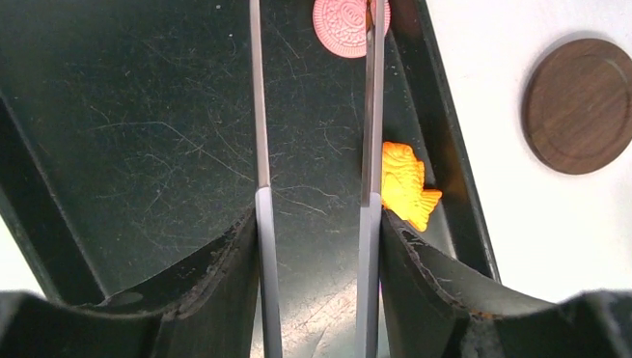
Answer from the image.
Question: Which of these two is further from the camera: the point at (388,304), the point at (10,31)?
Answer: the point at (10,31)

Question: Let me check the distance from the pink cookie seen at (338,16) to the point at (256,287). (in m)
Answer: ~0.166 meters

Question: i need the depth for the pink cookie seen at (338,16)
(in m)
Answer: ~0.228 meters

